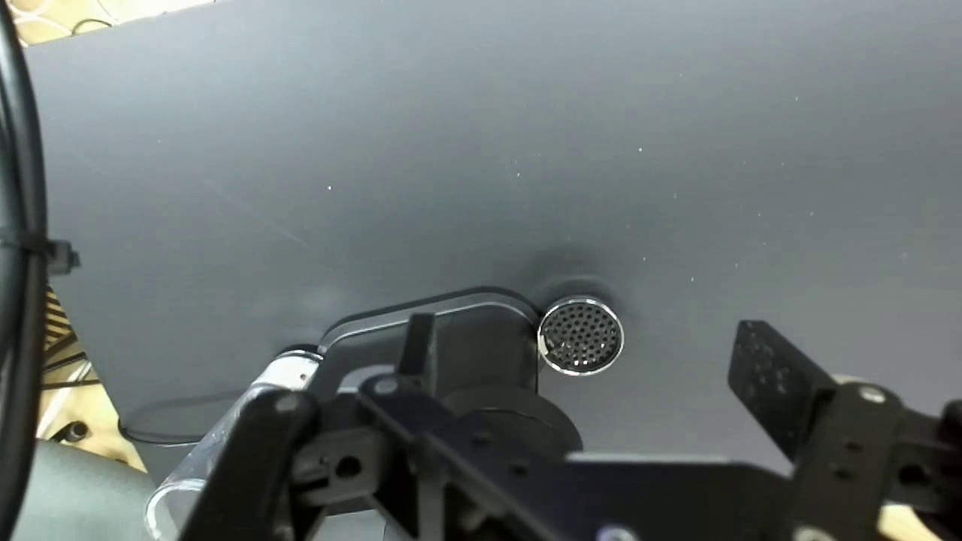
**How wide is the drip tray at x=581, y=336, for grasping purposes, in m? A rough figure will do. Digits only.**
0.09

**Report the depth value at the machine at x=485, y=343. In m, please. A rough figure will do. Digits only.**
0.54

